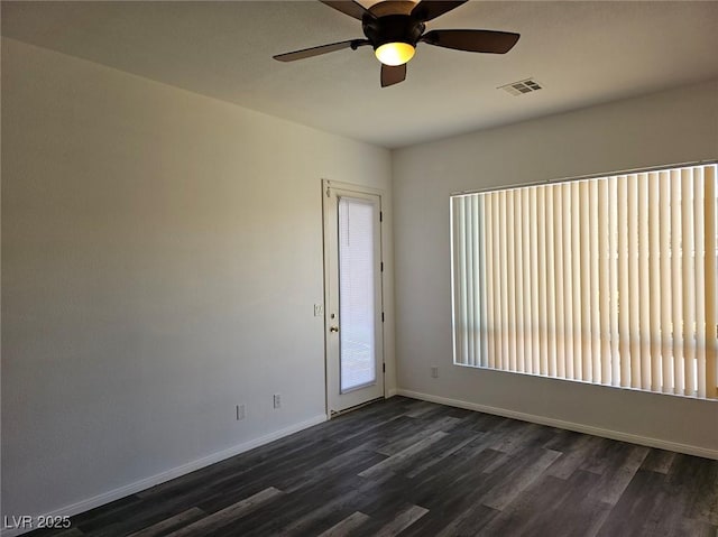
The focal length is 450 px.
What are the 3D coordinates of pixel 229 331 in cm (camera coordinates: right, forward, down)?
(-109, 380, 53)

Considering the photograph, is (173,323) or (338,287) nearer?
(173,323)

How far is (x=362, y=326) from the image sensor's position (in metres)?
5.10

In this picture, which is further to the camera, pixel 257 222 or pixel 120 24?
pixel 257 222

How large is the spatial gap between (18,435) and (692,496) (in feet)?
14.0

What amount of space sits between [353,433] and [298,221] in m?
2.09

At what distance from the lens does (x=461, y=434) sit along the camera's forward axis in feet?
13.8

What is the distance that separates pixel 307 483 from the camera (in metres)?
3.29

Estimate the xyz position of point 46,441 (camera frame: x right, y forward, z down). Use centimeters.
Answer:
(-192, 278, 106)

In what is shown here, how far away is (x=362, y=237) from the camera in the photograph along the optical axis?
5.13 m

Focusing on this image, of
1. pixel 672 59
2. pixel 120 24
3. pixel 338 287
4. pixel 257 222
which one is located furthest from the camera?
pixel 338 287

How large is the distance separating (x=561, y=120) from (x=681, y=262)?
1624mm

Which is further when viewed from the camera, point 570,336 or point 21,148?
point 570,336

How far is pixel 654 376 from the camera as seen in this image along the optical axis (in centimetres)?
376

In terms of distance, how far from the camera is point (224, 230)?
378cm

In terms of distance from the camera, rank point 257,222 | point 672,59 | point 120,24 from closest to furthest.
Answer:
1. point 120,24
2. point 672,59
3. point 257,222

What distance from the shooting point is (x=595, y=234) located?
4.06 metres

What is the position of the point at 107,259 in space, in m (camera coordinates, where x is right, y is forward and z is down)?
(-1.71, 3.08, -0.06)

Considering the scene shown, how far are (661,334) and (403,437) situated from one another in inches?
92.6

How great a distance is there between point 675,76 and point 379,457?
374cm

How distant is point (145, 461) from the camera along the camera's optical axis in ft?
10.7

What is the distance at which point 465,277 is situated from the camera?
4.96 m

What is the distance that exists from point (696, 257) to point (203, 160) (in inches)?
157
